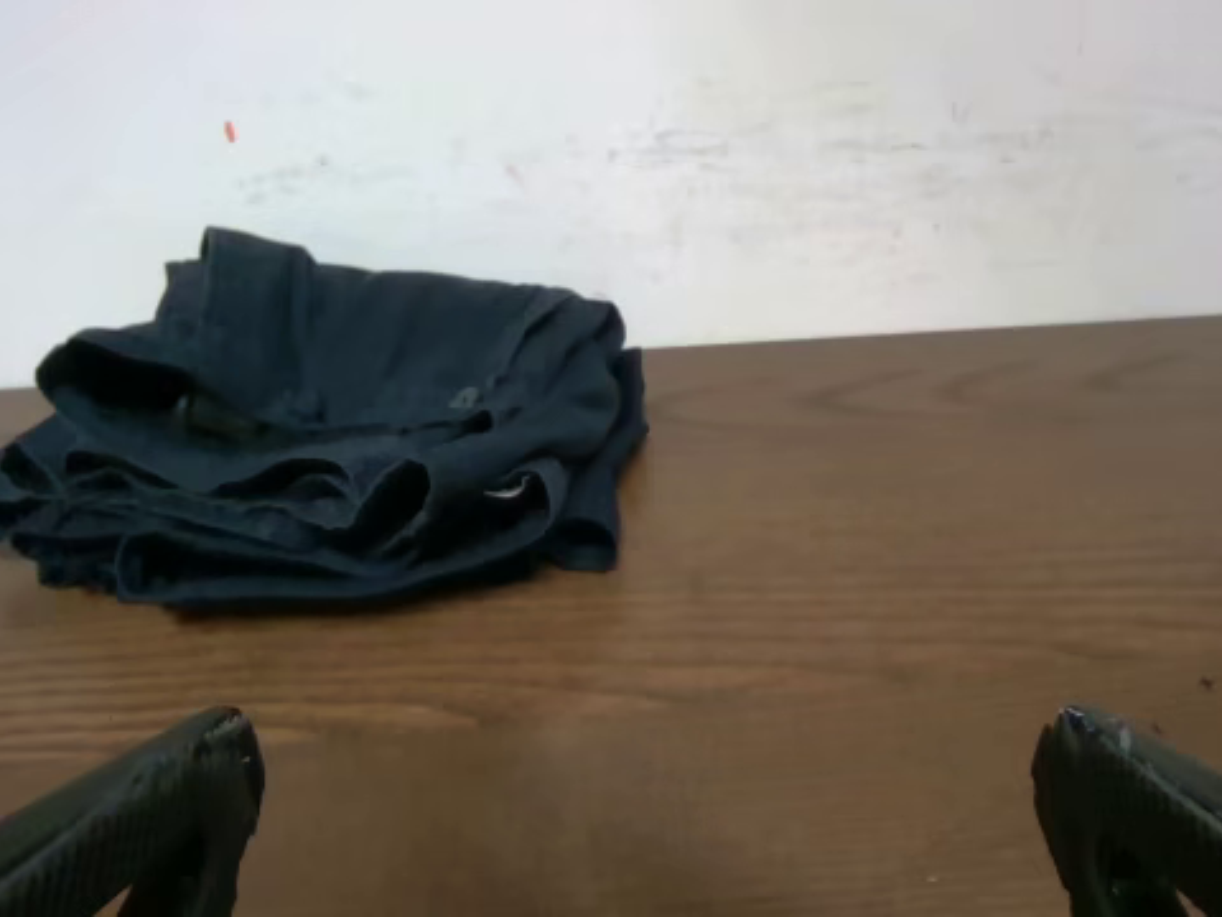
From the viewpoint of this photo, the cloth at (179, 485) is 35.3 cm away.
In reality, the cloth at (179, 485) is 25.6 cm wide.
